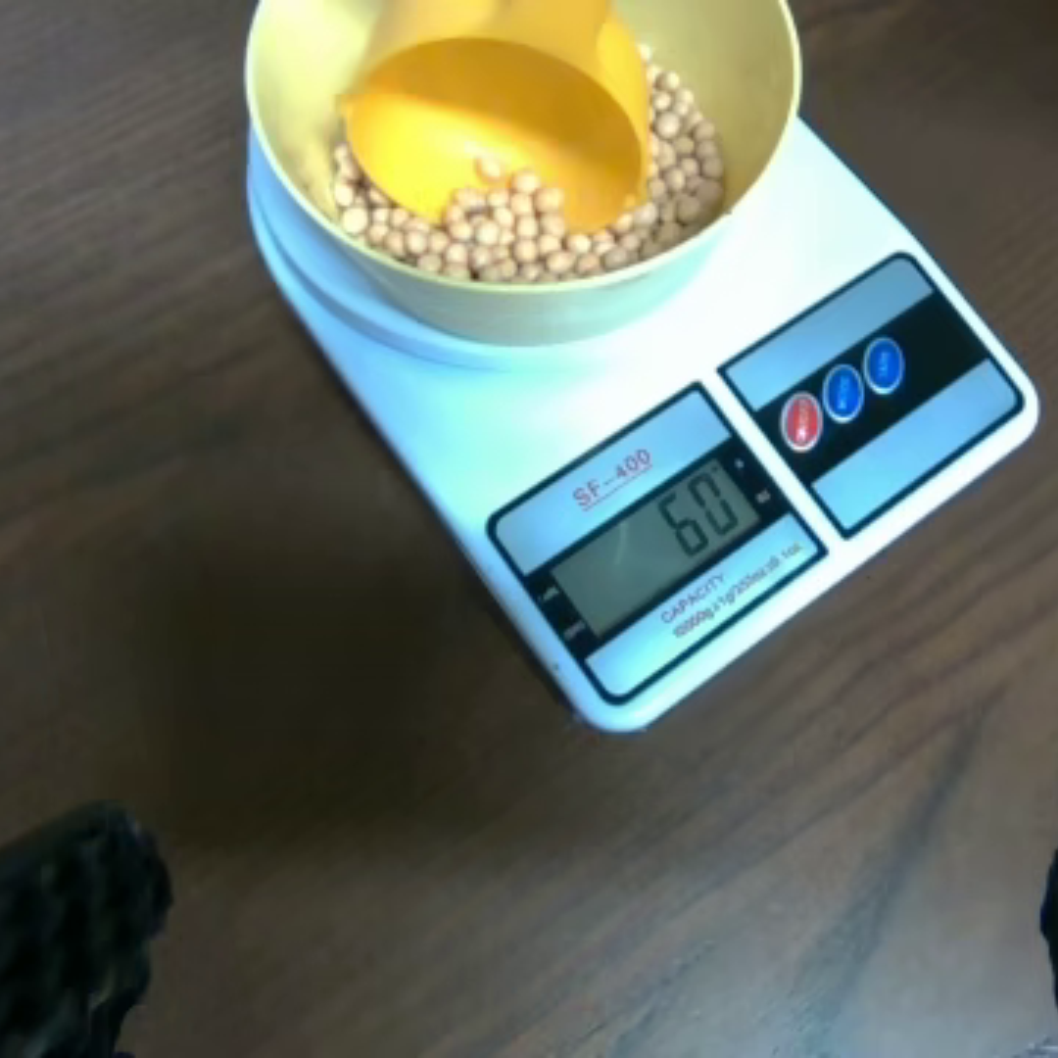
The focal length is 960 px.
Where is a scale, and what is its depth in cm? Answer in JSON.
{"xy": [668, 468], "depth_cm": 24.1}
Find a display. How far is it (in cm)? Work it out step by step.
Location: (695, 518)
Edge pixels: (575, 602), (738, 488)
Apparent size = sqrt((738 - 575)^2 + (602 - 488)^2) = 199 px
True size ≈ 5.1 cm
Depth = focal length * true size / apparent size = 960 * 5.1 / 199 = 24.6 cm
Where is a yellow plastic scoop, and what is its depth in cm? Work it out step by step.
Location: (498, 77)
Edge pixels: (345, 114), (645, 114)
Apparent size = 645 - 345 = 300 px
True size ≈ 7.0 cm
Depth = focal length * true size / apparent size = 960 * 7.0 / 300 = 22.4 cm
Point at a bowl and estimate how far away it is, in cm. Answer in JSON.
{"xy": [759, 86], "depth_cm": 22.3}
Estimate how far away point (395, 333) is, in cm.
23.7
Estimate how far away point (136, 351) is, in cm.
26.8
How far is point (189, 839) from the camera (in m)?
0.225
